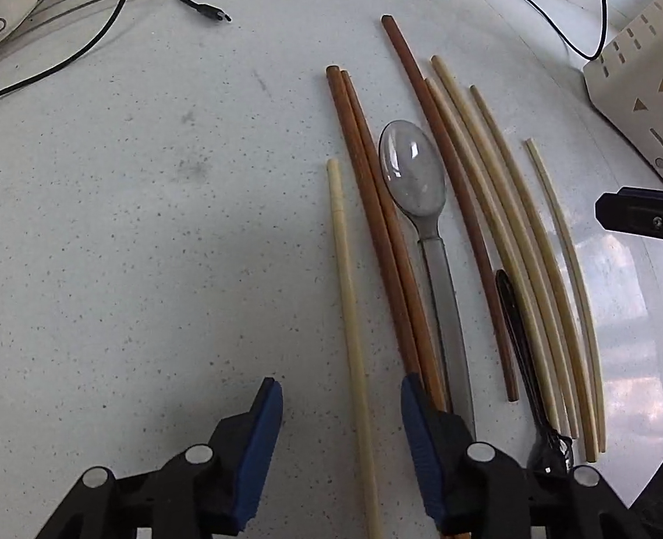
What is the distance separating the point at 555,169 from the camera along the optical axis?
0.647 feet

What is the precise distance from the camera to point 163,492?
59mm

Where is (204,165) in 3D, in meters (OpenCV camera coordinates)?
(-0.056, -0.047, 0.148)

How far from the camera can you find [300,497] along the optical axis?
0.115 m

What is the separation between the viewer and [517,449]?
0.137 m

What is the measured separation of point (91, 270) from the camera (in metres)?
0.124

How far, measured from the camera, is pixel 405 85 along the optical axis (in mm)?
188

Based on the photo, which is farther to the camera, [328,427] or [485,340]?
[485,340]

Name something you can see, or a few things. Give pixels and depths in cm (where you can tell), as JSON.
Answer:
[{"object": "clear plastic spoon", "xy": [417, 179]}, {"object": "short black utensil handle", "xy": [517, 335], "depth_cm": 15.1}, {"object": "single pale ivory chopstick", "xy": [352, 352], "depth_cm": 13.6}]

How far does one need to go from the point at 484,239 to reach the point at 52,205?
209 millimetres

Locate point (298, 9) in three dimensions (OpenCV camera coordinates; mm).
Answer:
(-24, -178, 196)

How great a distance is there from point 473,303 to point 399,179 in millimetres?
65

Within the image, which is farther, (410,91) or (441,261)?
(410,91)

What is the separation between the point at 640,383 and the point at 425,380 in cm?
17.9

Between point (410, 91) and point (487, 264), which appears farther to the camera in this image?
point (410, 91)

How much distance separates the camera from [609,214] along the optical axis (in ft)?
0.477

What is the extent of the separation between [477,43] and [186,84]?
0.704 ft

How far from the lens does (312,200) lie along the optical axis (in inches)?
6.00
